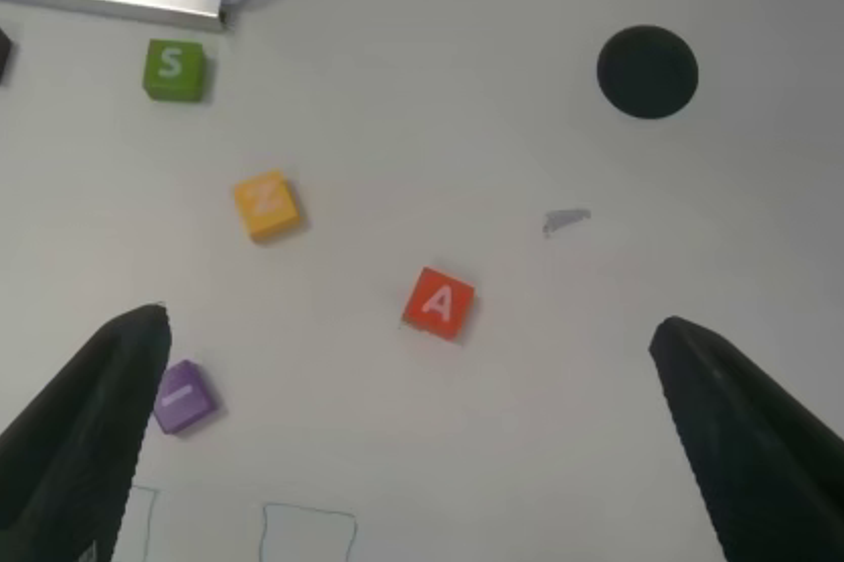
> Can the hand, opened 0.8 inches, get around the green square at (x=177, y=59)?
no
